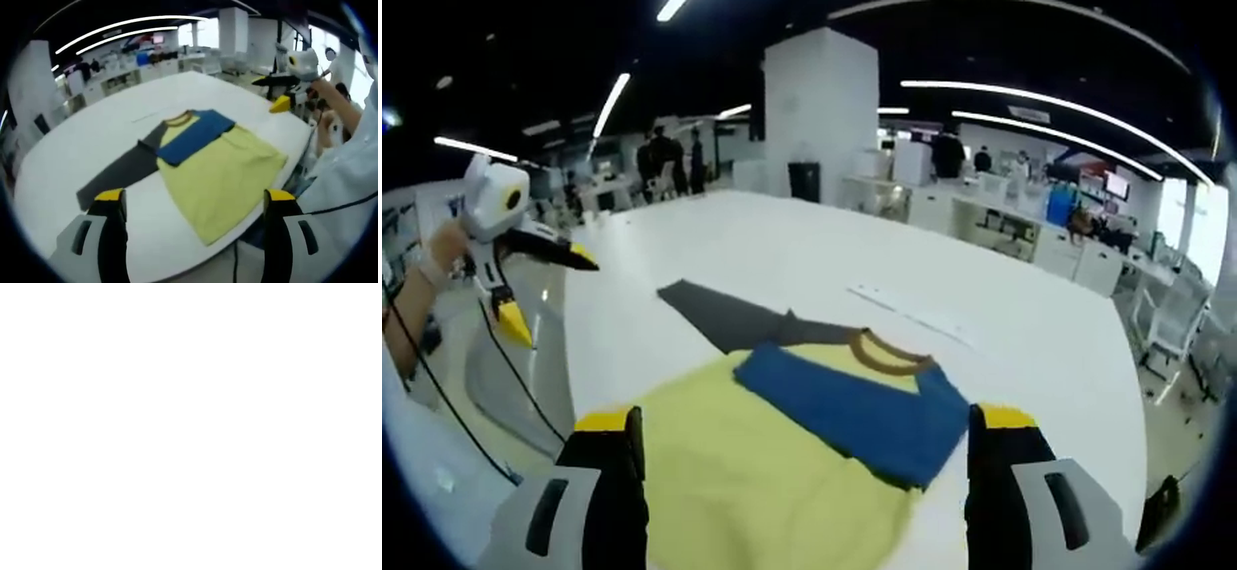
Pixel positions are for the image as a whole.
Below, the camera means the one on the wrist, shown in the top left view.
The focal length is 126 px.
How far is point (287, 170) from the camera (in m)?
0.305
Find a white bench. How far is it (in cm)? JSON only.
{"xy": [89, 141], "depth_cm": 43.9}
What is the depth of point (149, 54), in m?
1.944
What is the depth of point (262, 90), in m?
2.725
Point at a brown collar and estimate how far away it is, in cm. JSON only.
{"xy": [188, 116], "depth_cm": 52.1}
